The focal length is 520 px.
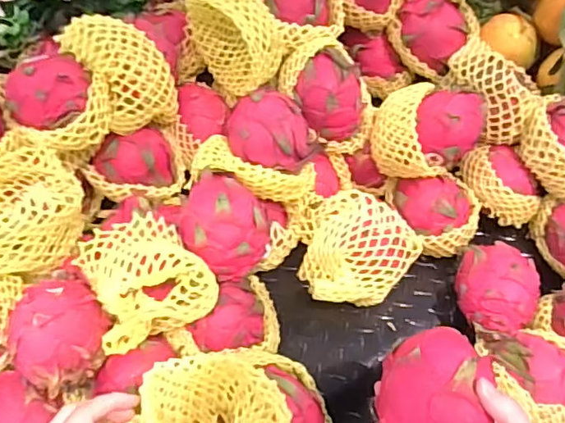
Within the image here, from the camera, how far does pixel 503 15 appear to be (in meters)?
0.655

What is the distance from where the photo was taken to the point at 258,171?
1.755 ft

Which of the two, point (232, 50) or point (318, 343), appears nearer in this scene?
point (318, 343)

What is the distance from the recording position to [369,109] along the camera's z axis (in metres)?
0.631

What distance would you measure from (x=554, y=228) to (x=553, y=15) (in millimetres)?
266

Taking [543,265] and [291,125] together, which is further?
[543,265]

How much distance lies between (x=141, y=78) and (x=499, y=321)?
0.444 m

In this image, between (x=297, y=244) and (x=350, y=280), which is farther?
(x=297, y=244)

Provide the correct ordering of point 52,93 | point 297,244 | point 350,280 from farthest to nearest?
point 297,244 → point 350,280 → point 52,93

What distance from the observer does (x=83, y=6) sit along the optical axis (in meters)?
0.668

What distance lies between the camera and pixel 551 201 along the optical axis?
2.006 feet

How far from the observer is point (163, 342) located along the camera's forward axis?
514 millimetres

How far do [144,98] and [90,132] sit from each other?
0.215 ft

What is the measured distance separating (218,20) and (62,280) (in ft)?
1.187

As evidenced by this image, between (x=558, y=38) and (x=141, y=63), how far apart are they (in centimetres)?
49.8

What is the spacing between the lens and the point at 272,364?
48.9cm

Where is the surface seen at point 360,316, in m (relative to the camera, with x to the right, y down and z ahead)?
(0.090, 0.122, 0.592)

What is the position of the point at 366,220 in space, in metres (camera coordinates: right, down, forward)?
(0.090, 0.010, 0.550)

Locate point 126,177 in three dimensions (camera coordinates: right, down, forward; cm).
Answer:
(-17.2, -3.8, 58.2)

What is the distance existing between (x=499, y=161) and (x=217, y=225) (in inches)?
14.13

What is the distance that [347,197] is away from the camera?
57.1 cm

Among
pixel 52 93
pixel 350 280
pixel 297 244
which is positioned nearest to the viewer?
pixel 52 93

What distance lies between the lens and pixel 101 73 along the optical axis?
536mm
